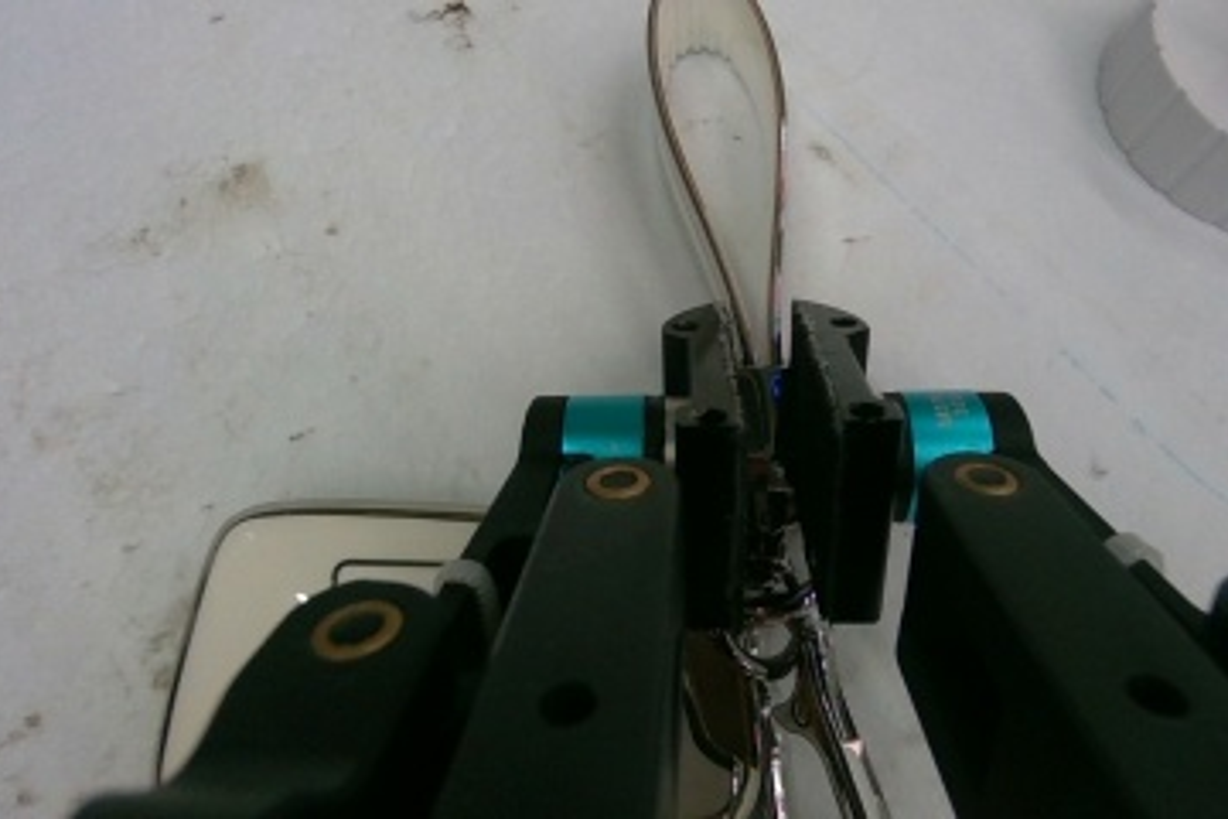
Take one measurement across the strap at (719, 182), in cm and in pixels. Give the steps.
Real size ≈ 1.9 cm
Opposite edges: (670, 182), (782, 182)
Size in the image = 782 - 670 = 112 px
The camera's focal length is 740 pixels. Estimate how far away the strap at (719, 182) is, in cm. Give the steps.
Depth = focal length · real size / size in the image = 740 · 1.9 / 112 = 12.6 cm
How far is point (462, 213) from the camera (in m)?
0.122
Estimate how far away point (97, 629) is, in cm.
9.6
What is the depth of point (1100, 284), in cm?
12.1
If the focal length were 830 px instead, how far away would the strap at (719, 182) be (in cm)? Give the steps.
Depth = focal length · real size / size in the image = 830 · 1.9 / 112 = 14.1 cm
